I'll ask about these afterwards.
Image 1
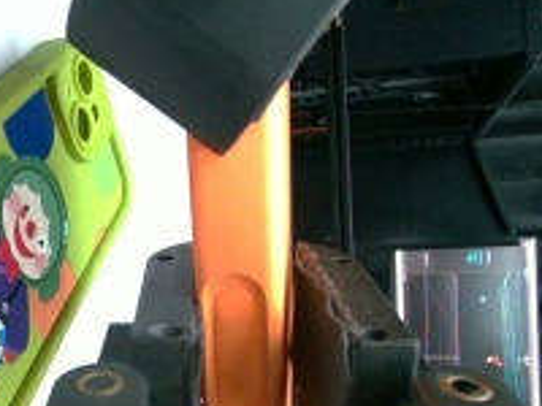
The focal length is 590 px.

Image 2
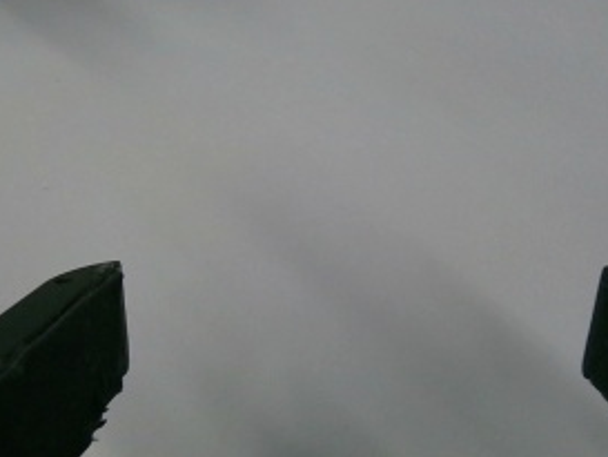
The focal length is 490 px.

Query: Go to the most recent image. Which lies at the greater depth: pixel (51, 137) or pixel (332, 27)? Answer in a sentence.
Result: Pixel (332, 27) is deeper.
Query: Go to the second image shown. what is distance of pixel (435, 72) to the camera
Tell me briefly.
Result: Roughly 25.0 centimeters from the viewpoint.
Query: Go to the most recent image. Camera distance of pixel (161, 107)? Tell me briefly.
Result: 23.2 centimeters from the camera.
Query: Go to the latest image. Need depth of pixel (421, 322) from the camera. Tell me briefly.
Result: 16.5 centimeters from the camera.
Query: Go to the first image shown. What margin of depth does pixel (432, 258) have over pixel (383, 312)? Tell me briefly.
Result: Something like 135.4 centimeters.
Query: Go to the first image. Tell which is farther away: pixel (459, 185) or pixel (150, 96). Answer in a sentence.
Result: Pixel (459, 185) is more distant.
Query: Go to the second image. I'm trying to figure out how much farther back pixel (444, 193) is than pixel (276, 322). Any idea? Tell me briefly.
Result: Looks like 3.6 centimeters.
